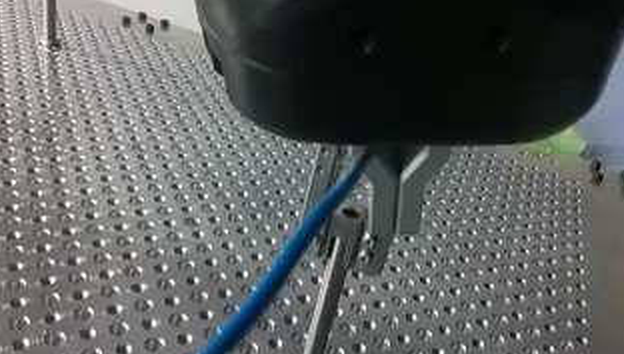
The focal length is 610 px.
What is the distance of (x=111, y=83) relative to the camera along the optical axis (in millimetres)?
554

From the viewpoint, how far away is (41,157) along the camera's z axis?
0.42 meters

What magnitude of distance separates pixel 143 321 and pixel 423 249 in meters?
0.19

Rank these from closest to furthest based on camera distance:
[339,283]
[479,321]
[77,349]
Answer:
[339,283] → [77,349] → [479,321]

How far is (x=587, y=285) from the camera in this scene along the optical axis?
16.25 inches

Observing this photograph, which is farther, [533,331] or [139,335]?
[533,331]

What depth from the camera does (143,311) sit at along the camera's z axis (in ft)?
1.06

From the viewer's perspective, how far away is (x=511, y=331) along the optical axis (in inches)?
13.94

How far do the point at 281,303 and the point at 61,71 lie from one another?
0.34 m

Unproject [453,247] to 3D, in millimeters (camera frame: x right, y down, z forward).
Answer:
(100, 50, 427)

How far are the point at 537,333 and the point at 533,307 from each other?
2.4 cm

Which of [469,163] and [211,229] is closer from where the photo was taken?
[211,229]

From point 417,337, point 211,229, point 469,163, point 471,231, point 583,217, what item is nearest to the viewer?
point 417,337

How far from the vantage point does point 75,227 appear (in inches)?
14.43

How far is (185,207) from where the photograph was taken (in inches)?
15.97

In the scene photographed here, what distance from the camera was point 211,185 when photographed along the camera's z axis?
1.428 feet

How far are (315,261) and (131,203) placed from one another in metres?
0.12

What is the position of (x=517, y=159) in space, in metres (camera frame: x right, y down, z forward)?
(0.201, -0.018, 0.586)

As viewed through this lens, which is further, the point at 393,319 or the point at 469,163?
the point at 469,163

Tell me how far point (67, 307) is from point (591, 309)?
31.5 cm

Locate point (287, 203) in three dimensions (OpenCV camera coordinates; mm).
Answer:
(-18, 19, 437)

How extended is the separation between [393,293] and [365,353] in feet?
0.19

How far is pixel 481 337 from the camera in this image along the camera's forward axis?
1.129 ft
